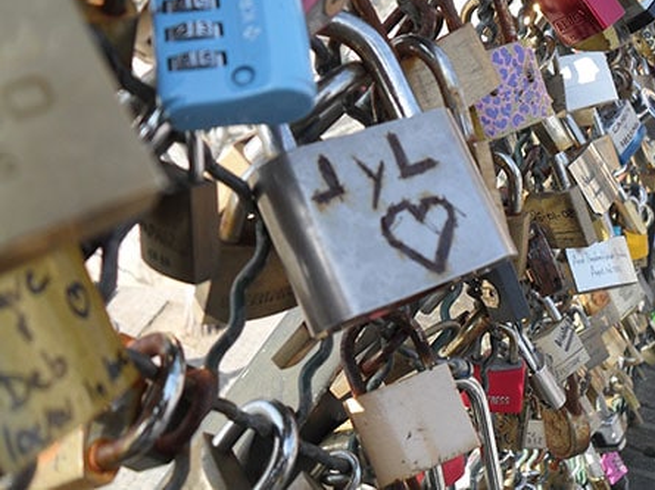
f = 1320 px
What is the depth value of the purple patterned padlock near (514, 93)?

54.2 cm

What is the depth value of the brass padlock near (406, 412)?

45.1 cm

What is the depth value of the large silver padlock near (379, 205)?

37.1 cm

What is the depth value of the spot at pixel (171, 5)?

33.9 cm

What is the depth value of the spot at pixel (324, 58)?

45.3 cm

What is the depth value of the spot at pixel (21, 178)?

26.5 cm

